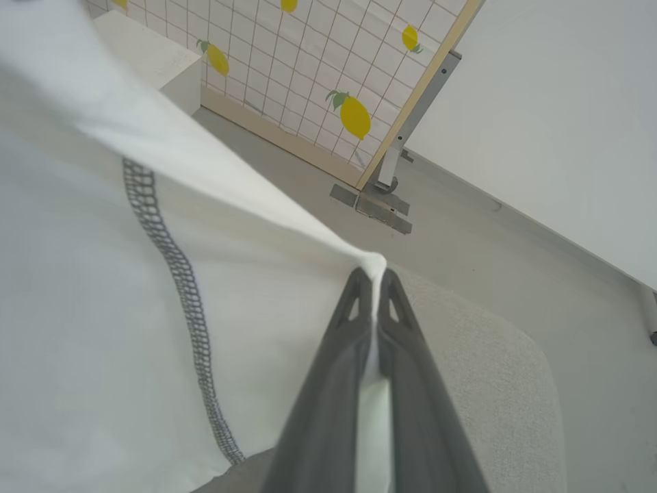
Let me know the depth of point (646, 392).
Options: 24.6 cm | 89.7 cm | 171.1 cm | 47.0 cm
89.7 cm
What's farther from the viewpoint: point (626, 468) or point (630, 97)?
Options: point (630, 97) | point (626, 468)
point (626, 468)
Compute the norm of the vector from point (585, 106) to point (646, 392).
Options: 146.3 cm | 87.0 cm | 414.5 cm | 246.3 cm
87.0 cm
